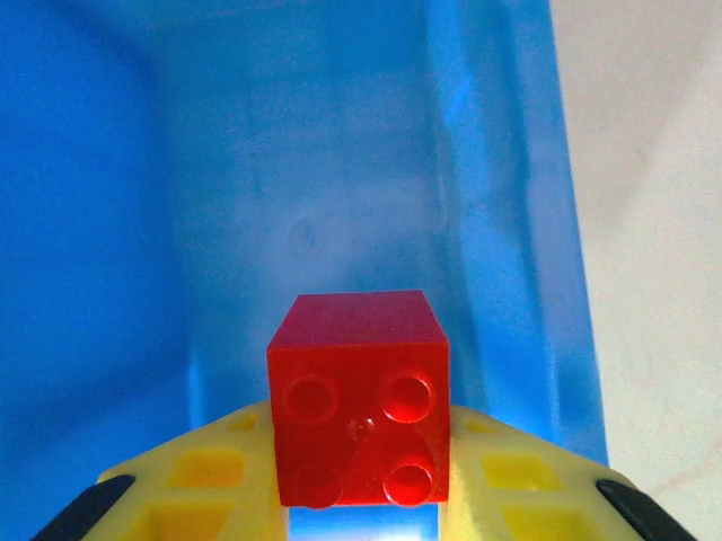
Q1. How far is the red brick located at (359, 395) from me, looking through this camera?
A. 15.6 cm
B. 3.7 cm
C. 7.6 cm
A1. C

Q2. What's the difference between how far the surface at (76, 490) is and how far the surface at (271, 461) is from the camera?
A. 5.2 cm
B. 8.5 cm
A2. A

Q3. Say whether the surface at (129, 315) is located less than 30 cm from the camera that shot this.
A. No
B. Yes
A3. B

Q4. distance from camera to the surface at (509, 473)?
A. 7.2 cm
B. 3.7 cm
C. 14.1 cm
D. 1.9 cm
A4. A

